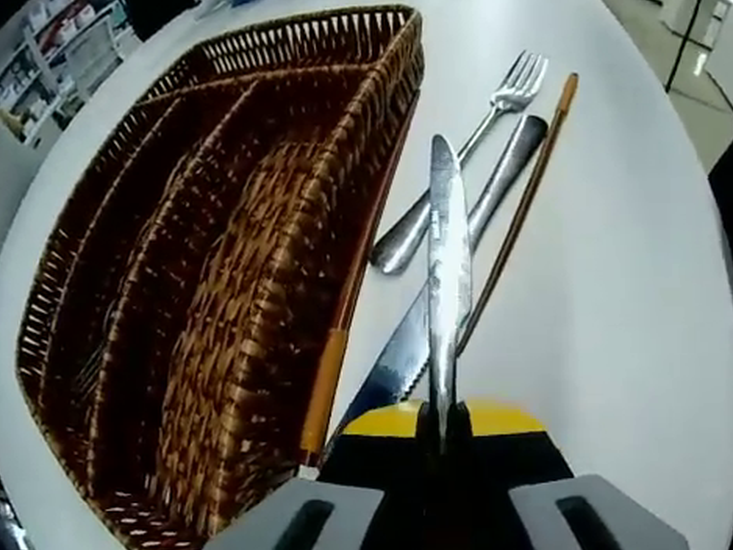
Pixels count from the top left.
[request] What's the z-distance of the serrated knife near (386, 367) from the camera?
[reply] around 13.2 centimeters
[request] From where this photo was taken, how far away is point (455, 85)?
[reply] around 20.2 centimeters
[request] Find the depth of point (640, 355).
[reply] around 10.5 centimeters
